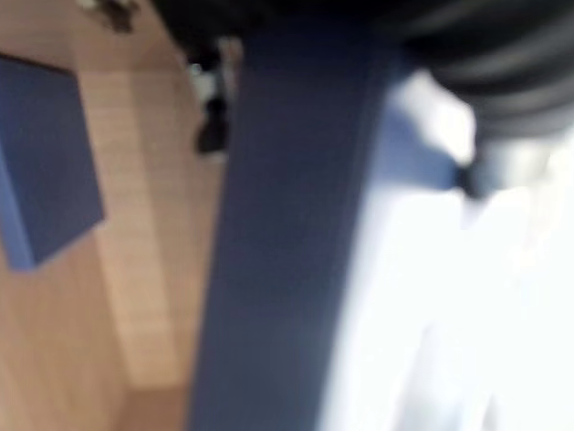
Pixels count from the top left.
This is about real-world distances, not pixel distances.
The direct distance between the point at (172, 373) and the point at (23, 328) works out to 11 inches.
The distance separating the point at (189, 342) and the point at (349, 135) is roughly 21 inches.
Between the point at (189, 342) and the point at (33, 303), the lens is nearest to the point at (33, 303).
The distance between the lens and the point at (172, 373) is 20 inches.
